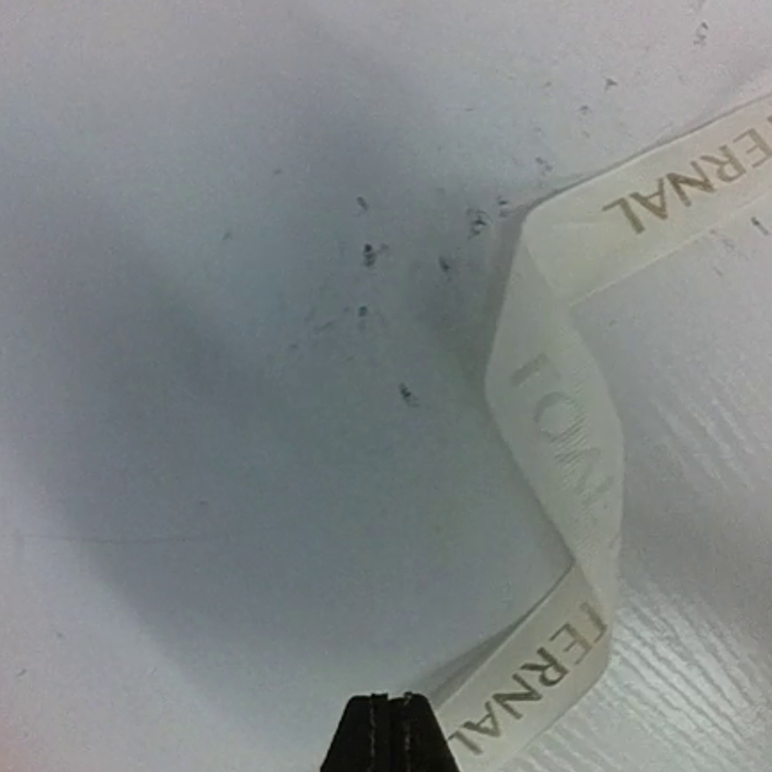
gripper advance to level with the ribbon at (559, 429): 5.7 cm
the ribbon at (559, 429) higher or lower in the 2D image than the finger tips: Higher
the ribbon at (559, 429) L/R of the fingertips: Right
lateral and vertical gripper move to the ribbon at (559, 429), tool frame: 3.7 cm right / 2.4 cm up
